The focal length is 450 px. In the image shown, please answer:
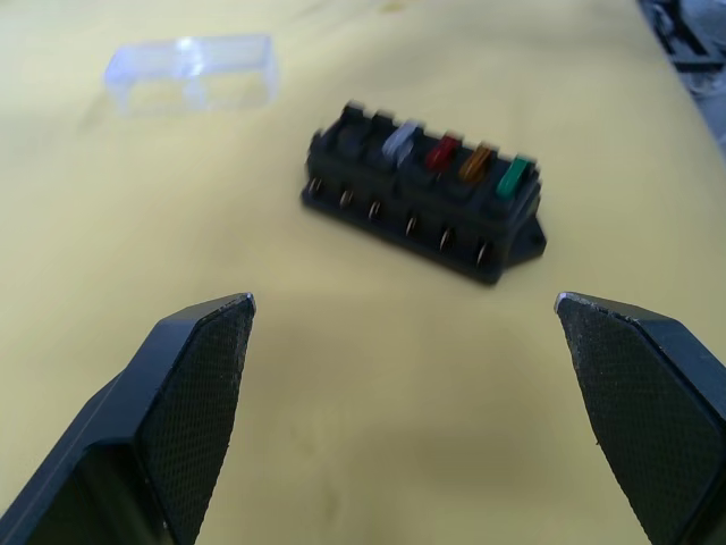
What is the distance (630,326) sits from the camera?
75mm

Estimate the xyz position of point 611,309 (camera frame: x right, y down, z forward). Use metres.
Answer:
(0.046, 0.007, 0.083)

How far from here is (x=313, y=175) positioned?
8.05 inches

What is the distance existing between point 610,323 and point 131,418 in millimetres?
79

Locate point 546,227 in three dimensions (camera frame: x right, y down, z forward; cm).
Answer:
(7.9, -1.9, 19.4)

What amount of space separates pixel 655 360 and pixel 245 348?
0.253 feet

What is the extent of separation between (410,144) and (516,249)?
2.44 inches

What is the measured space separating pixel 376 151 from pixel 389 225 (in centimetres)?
3.2

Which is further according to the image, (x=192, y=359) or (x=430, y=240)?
(x=430, y=240)

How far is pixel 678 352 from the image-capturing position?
0.068 meters

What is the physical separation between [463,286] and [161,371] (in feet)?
0.433

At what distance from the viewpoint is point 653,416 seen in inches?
2.69

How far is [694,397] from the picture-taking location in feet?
0.200

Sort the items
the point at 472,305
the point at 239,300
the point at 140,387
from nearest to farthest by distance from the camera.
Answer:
1. the point at 140,387
2. the point at 239,300
3. the point at 472,305

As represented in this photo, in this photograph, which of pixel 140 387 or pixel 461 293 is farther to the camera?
pixel 461 293

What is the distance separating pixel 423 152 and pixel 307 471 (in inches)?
5.11

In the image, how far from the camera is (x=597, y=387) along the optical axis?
0.086 m

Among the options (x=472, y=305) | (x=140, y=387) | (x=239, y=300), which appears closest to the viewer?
(x=140, y=387)

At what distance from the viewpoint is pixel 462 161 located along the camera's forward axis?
182mm

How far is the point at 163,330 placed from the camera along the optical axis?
0.073 metres

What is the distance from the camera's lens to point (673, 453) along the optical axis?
6.4cm

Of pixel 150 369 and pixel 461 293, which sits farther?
pixel 461 293

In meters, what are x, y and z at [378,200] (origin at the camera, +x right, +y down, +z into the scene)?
(0.006, -0.031, 0.192)
